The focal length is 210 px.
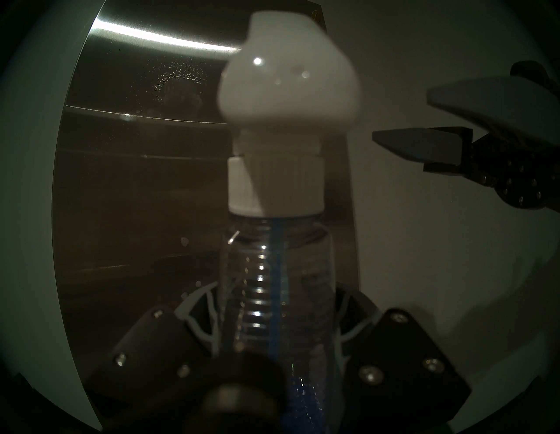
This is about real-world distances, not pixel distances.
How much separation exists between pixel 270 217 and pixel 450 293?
497 mm

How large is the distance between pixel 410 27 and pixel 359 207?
1.554 feet

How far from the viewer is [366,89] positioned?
362mm

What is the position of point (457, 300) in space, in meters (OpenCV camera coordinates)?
(0.357, 0.165, 0.369)

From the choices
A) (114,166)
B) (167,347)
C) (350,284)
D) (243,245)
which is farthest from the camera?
(350,284)

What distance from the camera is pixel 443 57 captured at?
1.141 ft

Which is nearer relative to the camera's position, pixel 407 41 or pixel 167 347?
pixel 167 347

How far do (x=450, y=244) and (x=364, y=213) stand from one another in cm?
23.3

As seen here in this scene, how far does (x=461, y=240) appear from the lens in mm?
372

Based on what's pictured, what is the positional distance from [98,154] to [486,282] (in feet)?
1.90

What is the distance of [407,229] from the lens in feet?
1.22

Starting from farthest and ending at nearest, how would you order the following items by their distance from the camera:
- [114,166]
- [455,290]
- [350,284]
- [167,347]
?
[455,290], [350,284], [114,166], [167,347]

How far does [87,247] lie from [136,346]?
0.478ft

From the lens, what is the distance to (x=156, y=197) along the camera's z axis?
0.18m

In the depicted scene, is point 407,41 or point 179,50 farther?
point 407,41

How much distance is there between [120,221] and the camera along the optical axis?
0.536 feet

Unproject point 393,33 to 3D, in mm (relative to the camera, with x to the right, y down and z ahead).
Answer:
(279, -450, 424)

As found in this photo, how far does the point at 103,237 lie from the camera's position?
0.16m

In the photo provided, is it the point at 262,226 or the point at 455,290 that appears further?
the point at 455,290

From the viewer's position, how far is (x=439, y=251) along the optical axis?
409 millimetres

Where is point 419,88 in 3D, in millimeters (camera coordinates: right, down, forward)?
(315, -290, 417)

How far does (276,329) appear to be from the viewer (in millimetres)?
75

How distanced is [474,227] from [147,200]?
0.51 meters
